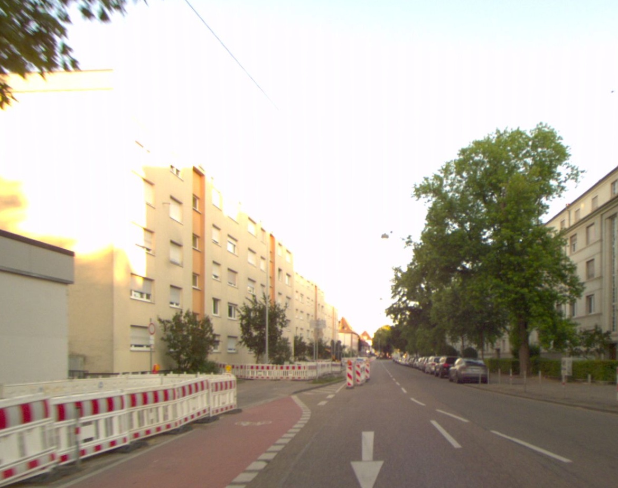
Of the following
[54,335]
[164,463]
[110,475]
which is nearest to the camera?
[110,475]

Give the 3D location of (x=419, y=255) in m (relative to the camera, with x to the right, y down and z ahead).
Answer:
(7.58, 0.77, 32.65)

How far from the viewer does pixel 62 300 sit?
14168mm

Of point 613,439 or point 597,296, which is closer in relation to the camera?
point 613,439

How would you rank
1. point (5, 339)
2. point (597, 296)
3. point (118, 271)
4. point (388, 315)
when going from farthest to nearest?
1. point (388, 315)
2. point (597, 296)
3. point (118, 271)
4. point (5, 339)

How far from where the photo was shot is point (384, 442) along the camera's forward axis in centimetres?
885

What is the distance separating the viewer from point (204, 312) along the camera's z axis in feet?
117

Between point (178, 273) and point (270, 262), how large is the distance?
66.7 ft

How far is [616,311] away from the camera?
34682 millimetres

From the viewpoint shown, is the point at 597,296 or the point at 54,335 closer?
the point at 54,335

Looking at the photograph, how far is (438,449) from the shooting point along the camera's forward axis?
768 centimetres

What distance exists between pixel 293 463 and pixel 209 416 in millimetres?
5705

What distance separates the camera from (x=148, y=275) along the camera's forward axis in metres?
28.8

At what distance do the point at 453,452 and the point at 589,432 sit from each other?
13.0 ft

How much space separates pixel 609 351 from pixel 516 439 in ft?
97.6

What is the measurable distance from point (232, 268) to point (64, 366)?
2750cm

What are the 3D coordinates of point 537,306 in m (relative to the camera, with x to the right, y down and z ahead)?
(14.68, 3.79, 29.19)

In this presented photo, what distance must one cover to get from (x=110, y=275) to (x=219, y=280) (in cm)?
1323

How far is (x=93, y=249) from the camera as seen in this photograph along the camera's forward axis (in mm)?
26144

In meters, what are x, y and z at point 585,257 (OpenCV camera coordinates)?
(24.32, 0.99, 40.40)

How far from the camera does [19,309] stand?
12784mm

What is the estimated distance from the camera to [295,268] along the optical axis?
63.0m
